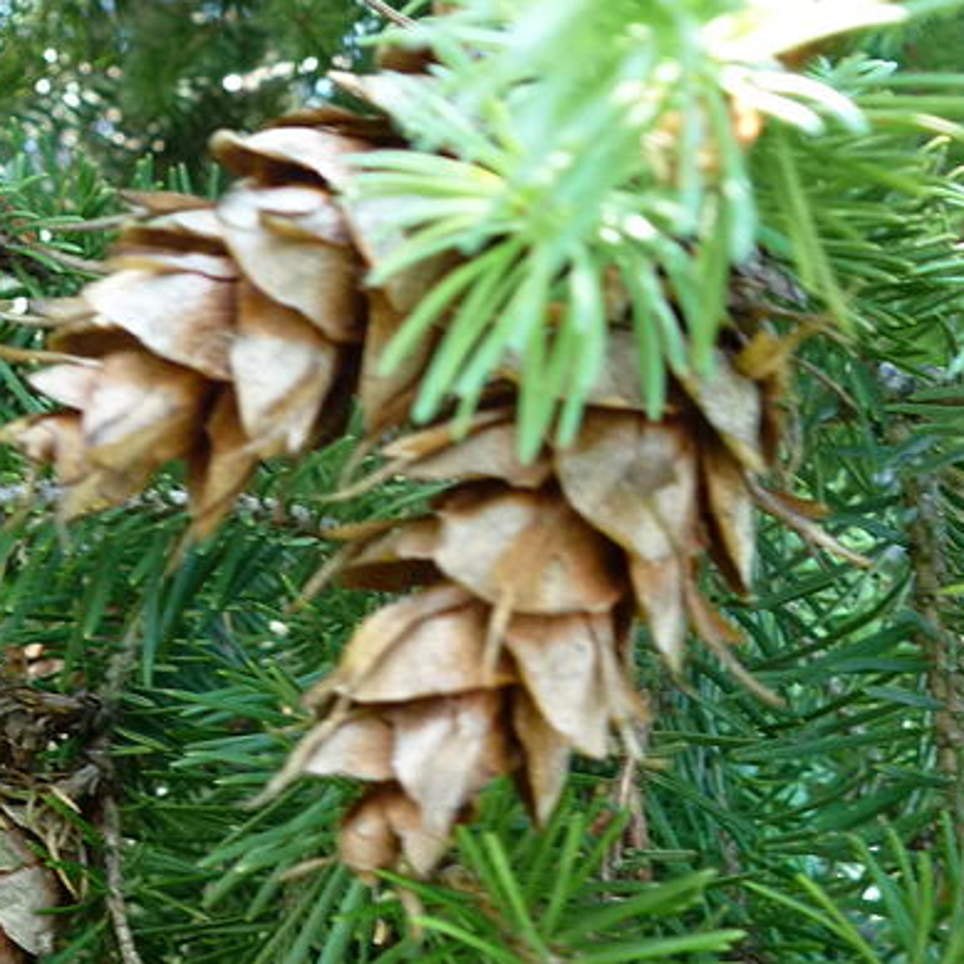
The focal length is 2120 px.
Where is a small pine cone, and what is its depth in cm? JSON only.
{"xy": [534, 600], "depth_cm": 20.8}
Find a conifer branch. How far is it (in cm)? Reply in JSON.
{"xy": [945, 677], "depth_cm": 28.4}
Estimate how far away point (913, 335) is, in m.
0.296
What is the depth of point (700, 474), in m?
0.214
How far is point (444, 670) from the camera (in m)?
0.209
